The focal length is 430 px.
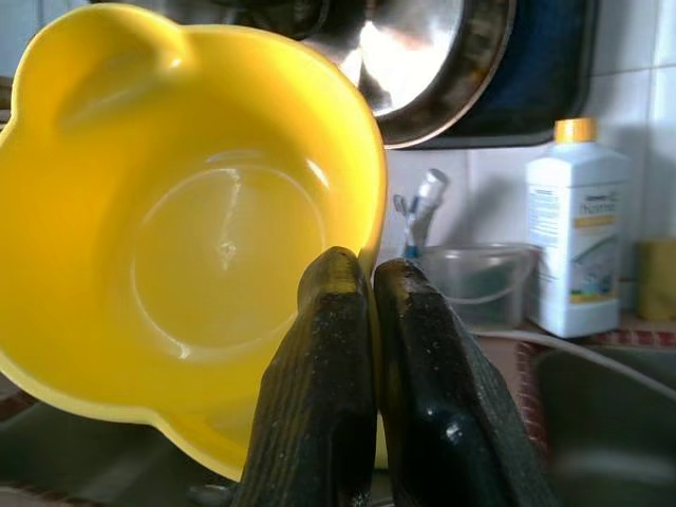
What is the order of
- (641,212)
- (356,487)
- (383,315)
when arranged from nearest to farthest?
(356,487), (383,315), (641,212)

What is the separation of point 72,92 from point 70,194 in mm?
33

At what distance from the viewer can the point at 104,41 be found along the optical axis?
132 millimetres

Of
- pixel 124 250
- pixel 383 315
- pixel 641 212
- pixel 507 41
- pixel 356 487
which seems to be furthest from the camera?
pixel 641 212

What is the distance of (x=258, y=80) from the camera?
13.6cm

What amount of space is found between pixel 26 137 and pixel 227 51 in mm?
65

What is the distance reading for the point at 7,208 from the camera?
12.4 cm

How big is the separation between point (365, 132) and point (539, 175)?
0.410m

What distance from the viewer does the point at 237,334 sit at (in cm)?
14.2

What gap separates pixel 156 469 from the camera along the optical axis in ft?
1.753

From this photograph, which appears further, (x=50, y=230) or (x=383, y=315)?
(x=50, y=230)

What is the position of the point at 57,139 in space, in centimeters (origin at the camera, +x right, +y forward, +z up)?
(-8.9, 13.5, 3.5)

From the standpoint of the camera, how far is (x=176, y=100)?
0.481ft

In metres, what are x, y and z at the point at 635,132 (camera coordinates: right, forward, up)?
(0.331, 0.471, 0.130)

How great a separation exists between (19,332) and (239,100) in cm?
9.4

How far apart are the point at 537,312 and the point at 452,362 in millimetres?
462

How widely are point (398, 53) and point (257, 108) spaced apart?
14.43 inches

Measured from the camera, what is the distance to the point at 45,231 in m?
0.134

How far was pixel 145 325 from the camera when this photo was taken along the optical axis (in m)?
0.144

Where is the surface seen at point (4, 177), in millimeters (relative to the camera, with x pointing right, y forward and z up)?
(-97, 124, 21)

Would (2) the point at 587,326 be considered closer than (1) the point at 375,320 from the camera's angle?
No

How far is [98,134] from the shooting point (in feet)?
0.468

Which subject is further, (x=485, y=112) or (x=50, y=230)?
(x=485, y=112)
